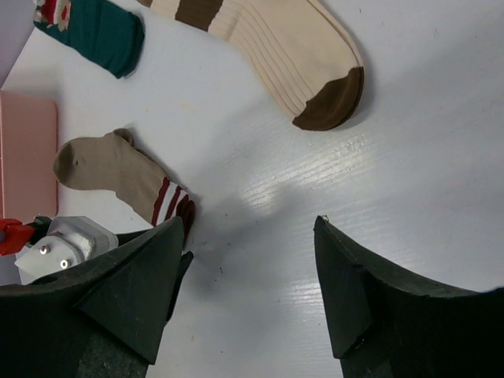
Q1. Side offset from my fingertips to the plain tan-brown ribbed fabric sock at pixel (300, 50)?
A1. The sideways correction needed to align the end effector with the plain tan-brown ribbed fabric sock at pixel (300, 50) is 0.040 m to the right.

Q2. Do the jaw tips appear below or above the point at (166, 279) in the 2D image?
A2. The jaw tips appear above the point at (166, 279) in the 2D image.

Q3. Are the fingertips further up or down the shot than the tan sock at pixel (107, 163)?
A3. In the shot, the fingertips appear further down.

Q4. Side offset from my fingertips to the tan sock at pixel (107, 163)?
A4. The sideways correction needed to align the end effector with the tan sock at pixel (107, 163) is 0.219 m to the left.

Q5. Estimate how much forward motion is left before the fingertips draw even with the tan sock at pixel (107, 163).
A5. The tan sock at pixel (107, 163) lies ahead of the gripper tips, along the gripper axis, by 0.235 m.

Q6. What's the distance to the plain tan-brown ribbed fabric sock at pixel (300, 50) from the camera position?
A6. In camera coordinates, the plain tan-brown ribbed fabric sock at pixel (300, 50) has a depth of 0.263 m.

